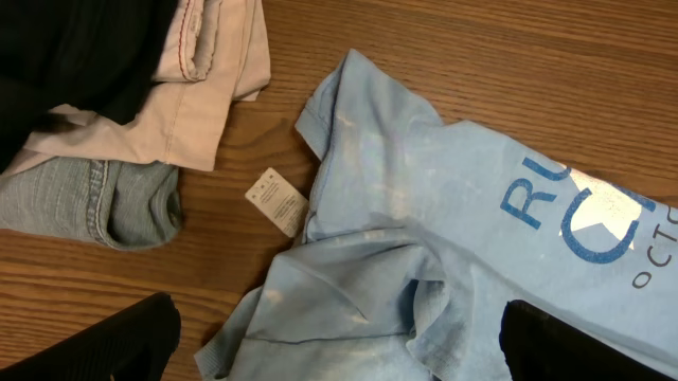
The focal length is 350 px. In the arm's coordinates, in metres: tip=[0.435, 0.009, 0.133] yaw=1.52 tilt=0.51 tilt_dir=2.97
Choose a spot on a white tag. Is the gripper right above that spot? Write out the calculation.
White tag: pixel (273, 196)
Spot straight below the gripper: (326, 256)
Error right in the picture: about -0.035 m
Error up in the picture: about 0.036 m
Picture right, in the arm's axes = (cos(yaw), sin(yaw)) = (cos(1.52), sin(1.52)) = (0.051, 0.999)
Picture up, in the arm's axes = (-sin(yaw), cos(yaw)) = (-0.999, 0.051)
Move = error right * picture right + error up * picture up = -0.035 * (0.051, 0.999) + 0.036 * (-0.999, 0.051) = (-0.038, -0.033) m
Target = tip + move = (0.435, 0.009) + (-0.038, -0.033) = (0.397, -0.024) m
Distance to move = sqrt((-0.038)^2 + (-0.033)^2) = 0.050 m
Lined up (within 0.02 m)? 0.050 >= 0.02, so no
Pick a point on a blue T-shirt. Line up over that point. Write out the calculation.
Blue T-shirt: pixel (458, 225)
Spot straight below the gripper: (326, 256)
Error right in the picture: about 0.092 m
Error up in the picture: about 0.017 m
Picture right, in the arm's axes = (cos(yaw), sin(yaw)) = (cos(1.52), sin(1.52)) = (0.051, 0.999)
Picture up, in the arm's axes = (-sin(yaw), cos(yaw)) = (-0.999, 0.051)
Move = error right * picture right + error up * picture up = 0.092 * (0.051, 0.999) + 0.017 * (-0.999, 0.051) = (-0.012, 0.093) m
Target = tip + move = (0.435, 0.009) + (-0.012, 0.093) = (0.423, 0.102) m
Distance to move = sqrt((-0.012)^2 + 0.093^2) = 0.094 m
Lined up before the move (within 0.02 m)? 0.094 >= 0.02, so no
